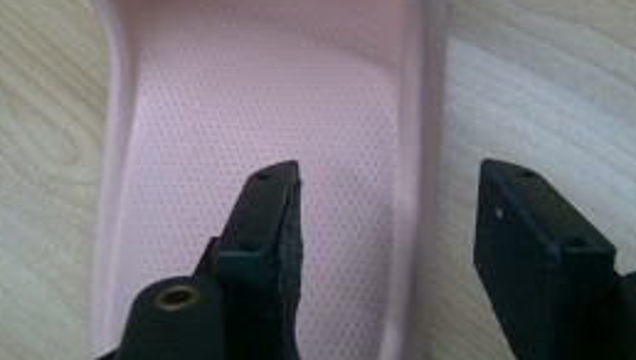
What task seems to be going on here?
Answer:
The gripper seems to be lining up to grasp the raised edge of a pink item.
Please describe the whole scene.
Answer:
A pink item with raised edges and a dotted inner surface lies on a light surface with a wood-grain pattern. Two black gripper jaws reach in from the bottom of the view, one over the pink item and the other to the right of it.
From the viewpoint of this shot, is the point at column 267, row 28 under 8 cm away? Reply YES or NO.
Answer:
NO.
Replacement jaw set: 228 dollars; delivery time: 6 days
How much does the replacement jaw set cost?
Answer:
228 dollars
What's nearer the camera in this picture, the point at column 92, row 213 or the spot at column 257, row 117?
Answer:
The spot at column 257, row 117.
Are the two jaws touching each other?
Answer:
No, there is an open gap between them.
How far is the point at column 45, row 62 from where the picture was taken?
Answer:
18.2 cm.
